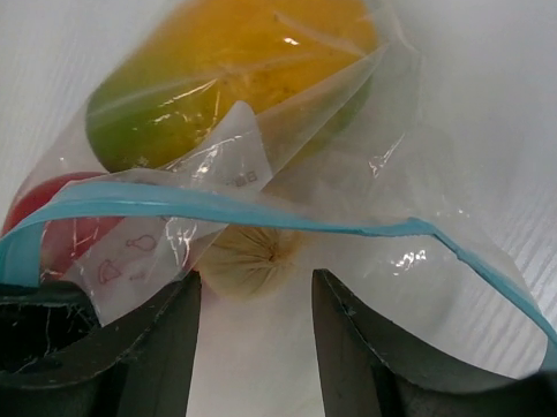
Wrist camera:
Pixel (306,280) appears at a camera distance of 7.7 inches.
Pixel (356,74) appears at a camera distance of 5.9 inches.
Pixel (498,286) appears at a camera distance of 6.9 inches.
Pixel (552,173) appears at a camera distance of 6.6 inches.
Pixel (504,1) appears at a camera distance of 6.7 inches.
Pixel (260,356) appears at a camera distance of 8.0 inches.
